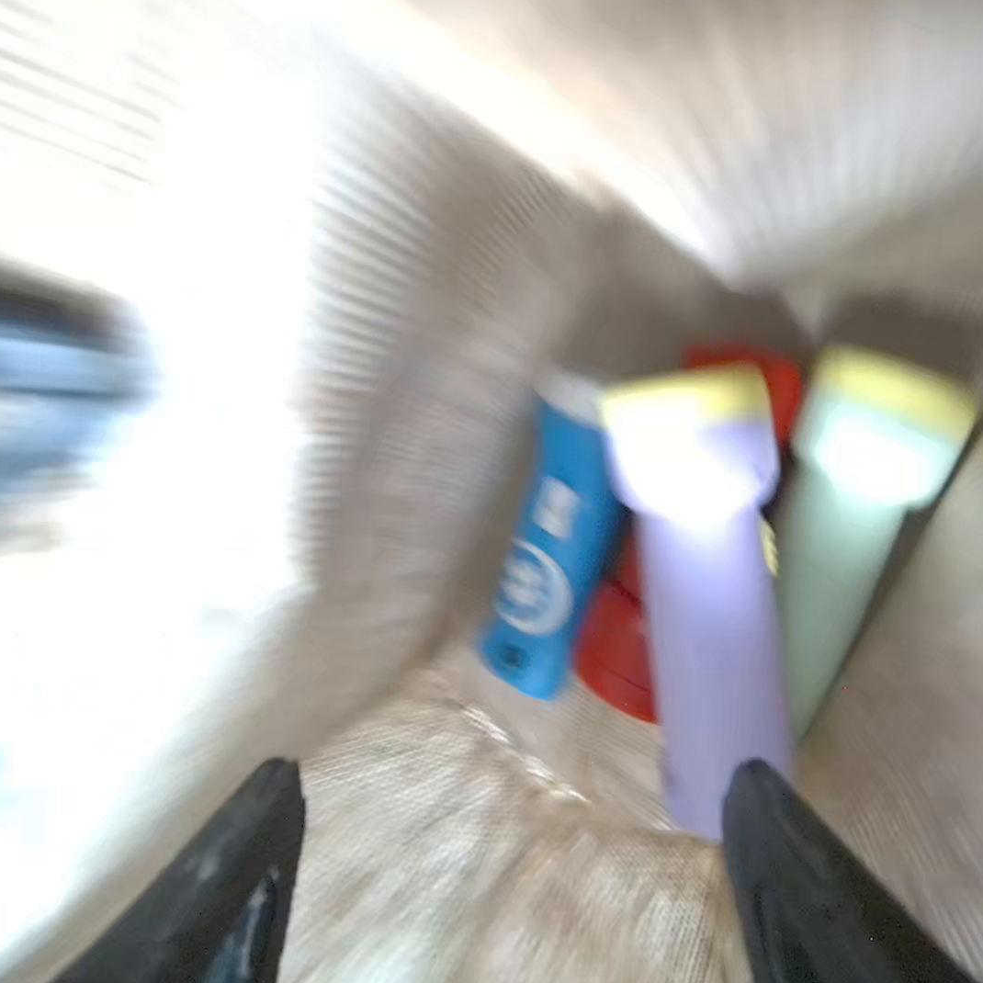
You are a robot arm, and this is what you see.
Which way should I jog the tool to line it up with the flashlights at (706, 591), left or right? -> I'm going with right.
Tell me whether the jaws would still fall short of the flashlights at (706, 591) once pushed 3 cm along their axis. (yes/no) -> yes
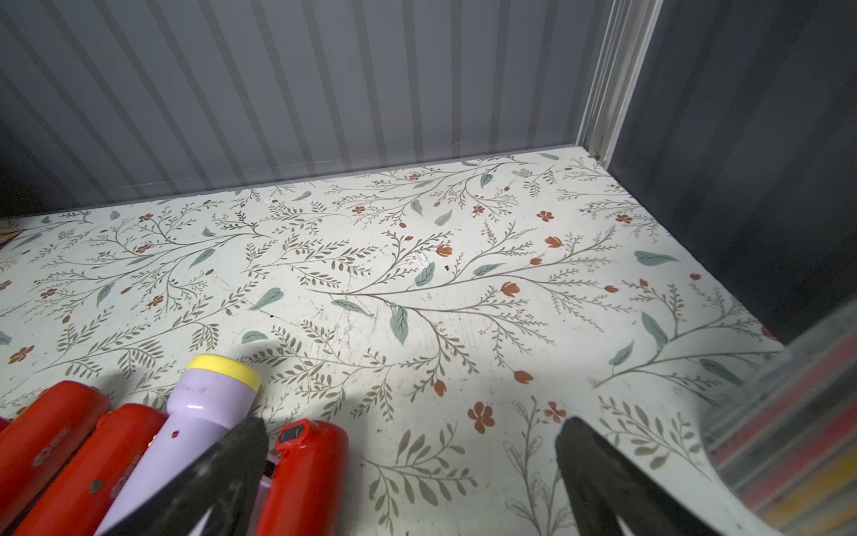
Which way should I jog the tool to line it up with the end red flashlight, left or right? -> I'm going with left.
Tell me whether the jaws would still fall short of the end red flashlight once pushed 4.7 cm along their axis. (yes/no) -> no
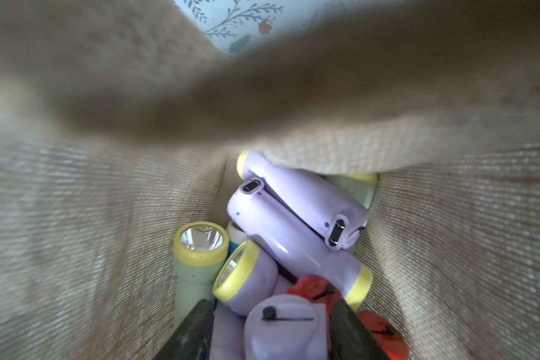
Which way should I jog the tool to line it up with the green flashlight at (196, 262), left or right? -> I'm going with left.
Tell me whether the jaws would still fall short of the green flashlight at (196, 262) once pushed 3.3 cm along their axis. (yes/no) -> yes
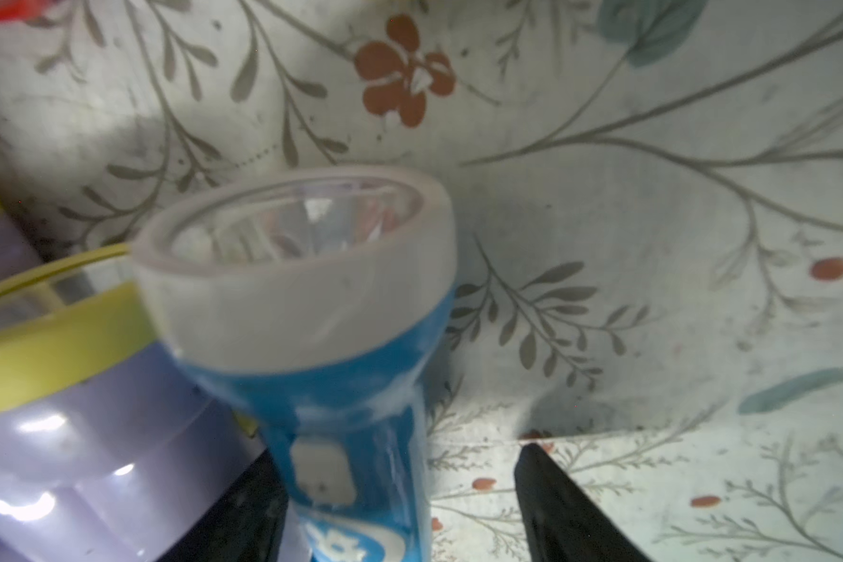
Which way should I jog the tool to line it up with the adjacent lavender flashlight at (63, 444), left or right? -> I'm going with left.
